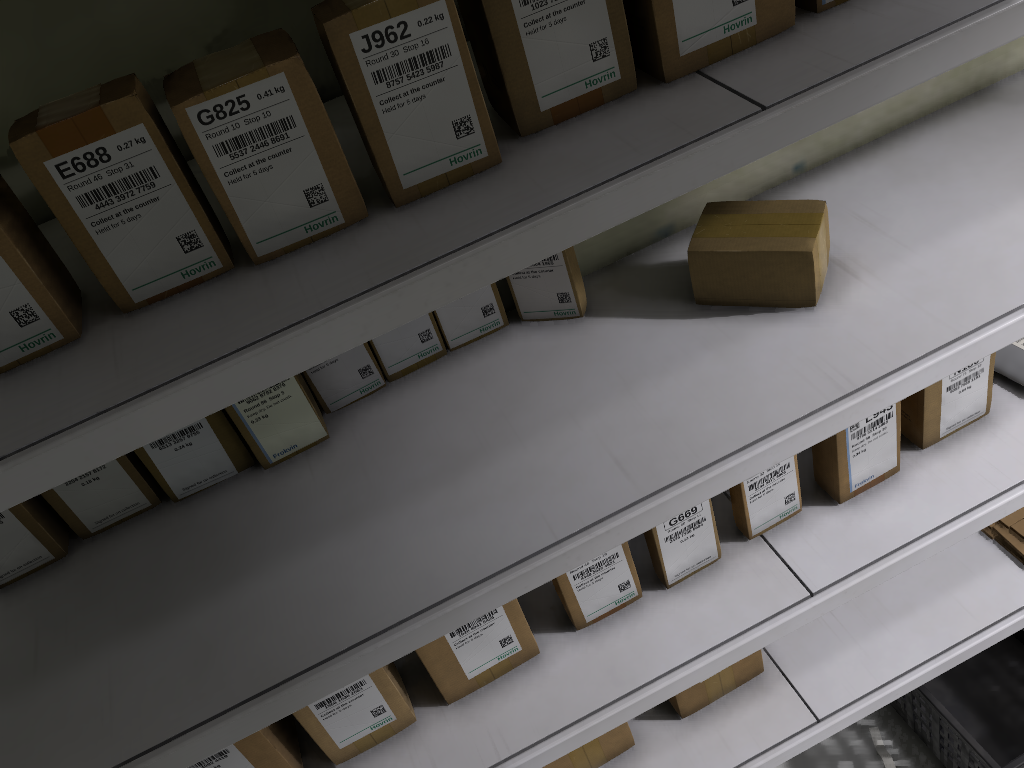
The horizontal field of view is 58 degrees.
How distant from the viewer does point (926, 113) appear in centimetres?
131.1

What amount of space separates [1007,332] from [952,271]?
10.7cm

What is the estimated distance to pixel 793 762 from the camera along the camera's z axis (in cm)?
156.7

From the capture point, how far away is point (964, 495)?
119.5cm

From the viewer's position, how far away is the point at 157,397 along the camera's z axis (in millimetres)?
659

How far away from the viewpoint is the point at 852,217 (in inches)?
46.51

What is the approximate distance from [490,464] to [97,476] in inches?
18.03

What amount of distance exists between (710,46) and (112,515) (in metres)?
0.85

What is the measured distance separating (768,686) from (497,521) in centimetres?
67.5

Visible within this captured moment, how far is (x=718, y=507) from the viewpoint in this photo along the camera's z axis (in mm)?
1287

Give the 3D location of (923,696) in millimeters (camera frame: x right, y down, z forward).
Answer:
(624, 474, 1405)

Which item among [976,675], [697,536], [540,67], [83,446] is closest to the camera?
[83,446]

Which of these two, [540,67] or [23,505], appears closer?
[540,67]

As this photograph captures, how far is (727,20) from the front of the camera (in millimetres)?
791

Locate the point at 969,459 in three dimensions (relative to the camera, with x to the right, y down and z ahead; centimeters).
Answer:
(60.9, 10.1, 123.4)

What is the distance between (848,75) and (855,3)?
138 millimetres

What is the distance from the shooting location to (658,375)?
1.06 m

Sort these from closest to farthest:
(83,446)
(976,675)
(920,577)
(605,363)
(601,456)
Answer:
(83,446)
(601,456)
(605,363)
(920,577)
(976,675)

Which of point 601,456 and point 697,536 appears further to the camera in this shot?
point 697,536

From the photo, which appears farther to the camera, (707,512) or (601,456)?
(707,512)

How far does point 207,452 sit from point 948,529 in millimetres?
917

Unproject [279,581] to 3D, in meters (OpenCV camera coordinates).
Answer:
(-0.246, 0.209, 0.981)

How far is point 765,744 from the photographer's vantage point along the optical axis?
1.34 meters
